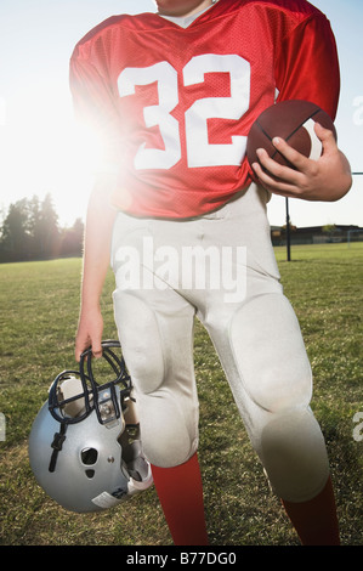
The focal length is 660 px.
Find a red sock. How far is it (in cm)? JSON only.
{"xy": [182, 502], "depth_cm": 137.3}
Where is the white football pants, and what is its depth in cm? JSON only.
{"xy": [236, 328], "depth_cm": 117.9}
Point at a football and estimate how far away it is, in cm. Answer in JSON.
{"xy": [288, 129], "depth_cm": 117.7}
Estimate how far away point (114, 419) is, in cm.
158.9
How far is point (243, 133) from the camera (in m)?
1.236
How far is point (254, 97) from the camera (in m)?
1.222
